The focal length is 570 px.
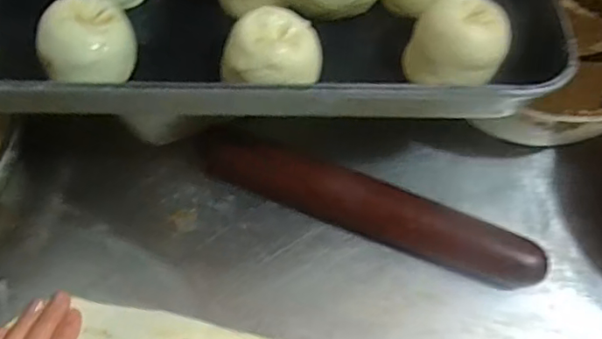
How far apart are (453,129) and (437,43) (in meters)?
0.142

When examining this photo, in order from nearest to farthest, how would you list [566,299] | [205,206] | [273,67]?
[273,67], [566,299], [205,206]

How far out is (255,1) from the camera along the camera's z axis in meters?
0.420

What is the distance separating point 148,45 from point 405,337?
0.453 meters

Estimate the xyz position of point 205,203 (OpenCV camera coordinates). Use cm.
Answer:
(-8.1, 2.9, 47.6)

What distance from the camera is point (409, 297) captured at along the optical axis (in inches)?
17.04

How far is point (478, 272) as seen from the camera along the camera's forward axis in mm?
434

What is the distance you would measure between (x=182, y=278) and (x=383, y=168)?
190 millimetres

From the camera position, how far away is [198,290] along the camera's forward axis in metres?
0.445

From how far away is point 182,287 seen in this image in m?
0.445

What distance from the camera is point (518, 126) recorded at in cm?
42.9

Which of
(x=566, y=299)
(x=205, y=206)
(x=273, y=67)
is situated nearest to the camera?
(x=273, y=67)

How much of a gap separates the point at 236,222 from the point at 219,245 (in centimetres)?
2.4

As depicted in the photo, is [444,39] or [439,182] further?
[439,182]

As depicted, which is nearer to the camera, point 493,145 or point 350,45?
point 350,45

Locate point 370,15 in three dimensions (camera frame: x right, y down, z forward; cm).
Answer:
(5.1, -11.5, 43.3)

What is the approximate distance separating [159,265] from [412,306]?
7.77 inches

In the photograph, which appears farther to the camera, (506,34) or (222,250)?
(222,250)

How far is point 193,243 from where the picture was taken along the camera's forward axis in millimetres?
463

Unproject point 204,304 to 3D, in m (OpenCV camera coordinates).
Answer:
(-0.076, 0.105, 0.441)

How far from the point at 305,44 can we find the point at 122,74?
5.03 inches

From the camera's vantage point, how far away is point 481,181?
0.485 meters

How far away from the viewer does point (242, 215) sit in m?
0.474
